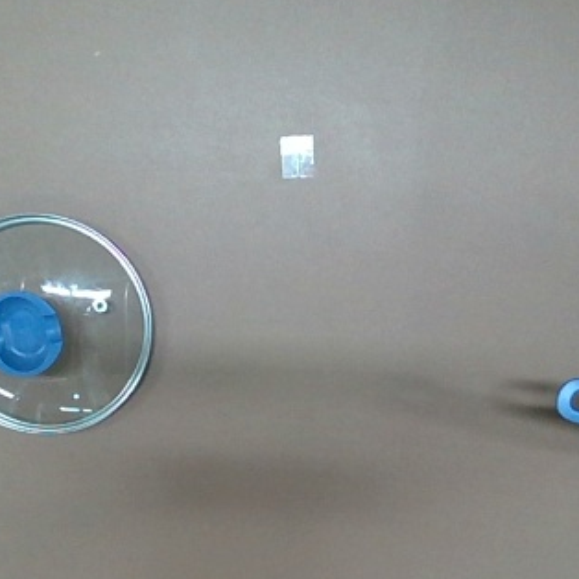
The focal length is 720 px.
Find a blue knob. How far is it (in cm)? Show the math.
Location: (19, 321)
Endpoints: (21, 292), (21, 375)
Apparent size = 375 − 292 = 83 px
True size ≈ 6.0 cm
Distance = focal length × true size / apparent size = 720 × 6.0 / 83 = 52.0 cm
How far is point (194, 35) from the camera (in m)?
0.517
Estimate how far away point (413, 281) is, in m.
0.552
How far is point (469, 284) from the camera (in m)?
0.553
